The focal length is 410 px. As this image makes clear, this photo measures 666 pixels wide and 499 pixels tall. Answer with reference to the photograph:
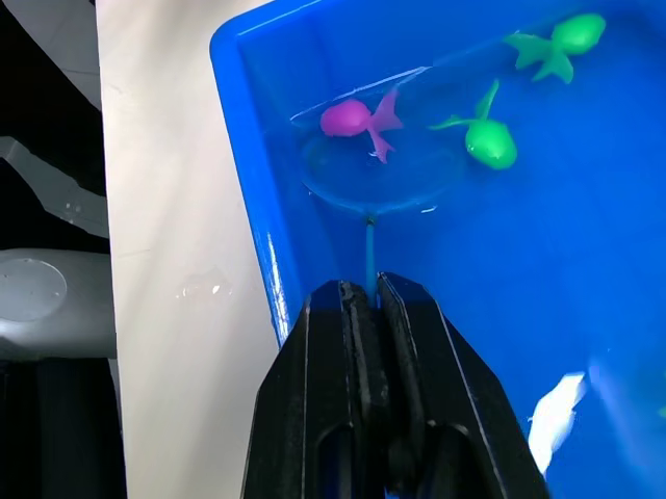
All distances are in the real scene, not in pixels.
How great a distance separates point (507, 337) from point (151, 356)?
0.555ft

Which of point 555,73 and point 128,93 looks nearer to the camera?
point 555,73

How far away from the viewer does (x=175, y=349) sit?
208 millimetres

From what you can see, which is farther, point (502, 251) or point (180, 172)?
point (180, 172)

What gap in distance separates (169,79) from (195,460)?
0.23 meters

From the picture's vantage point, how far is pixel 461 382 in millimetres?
61

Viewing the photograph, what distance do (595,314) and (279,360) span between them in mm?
145

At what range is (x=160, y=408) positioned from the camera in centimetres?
19.9

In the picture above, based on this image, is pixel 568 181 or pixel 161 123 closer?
pixel 568 181

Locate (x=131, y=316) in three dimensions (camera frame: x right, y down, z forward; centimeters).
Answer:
(-10.6, 3.6, 21.6)

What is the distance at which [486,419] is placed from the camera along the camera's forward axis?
0.06m

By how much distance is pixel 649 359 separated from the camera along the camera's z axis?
5.93 inches

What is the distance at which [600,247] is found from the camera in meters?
0.17

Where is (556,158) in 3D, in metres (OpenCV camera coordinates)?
(0.099, -0.040, 0.179)

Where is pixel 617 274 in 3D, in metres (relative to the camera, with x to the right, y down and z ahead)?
(0.114, 0.011, 0.162)

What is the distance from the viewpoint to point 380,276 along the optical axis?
3.54 inches

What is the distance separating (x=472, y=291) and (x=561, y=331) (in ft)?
0.12

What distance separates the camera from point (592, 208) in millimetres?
171

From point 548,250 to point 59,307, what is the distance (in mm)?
341

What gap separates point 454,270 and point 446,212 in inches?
1.02

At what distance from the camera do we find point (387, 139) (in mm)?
189
